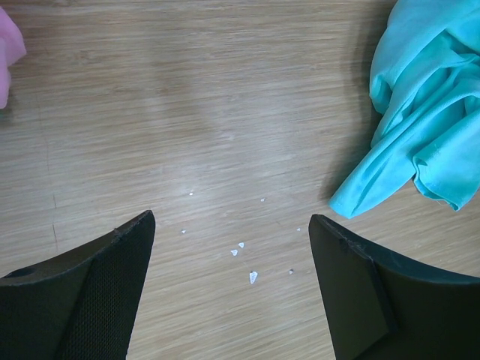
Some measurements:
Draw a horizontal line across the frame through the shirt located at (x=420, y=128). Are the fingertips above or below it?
below
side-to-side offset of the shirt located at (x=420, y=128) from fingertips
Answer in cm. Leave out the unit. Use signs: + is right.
+17.8
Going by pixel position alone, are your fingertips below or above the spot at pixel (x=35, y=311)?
above
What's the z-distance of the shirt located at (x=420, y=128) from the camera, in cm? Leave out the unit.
28.2
